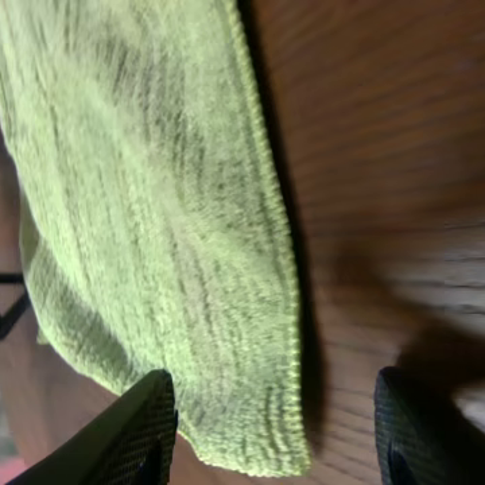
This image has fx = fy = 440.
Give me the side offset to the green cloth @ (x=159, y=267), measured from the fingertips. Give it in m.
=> 0.042 metres to the left.
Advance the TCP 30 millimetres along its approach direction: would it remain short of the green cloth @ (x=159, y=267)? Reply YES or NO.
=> YES.
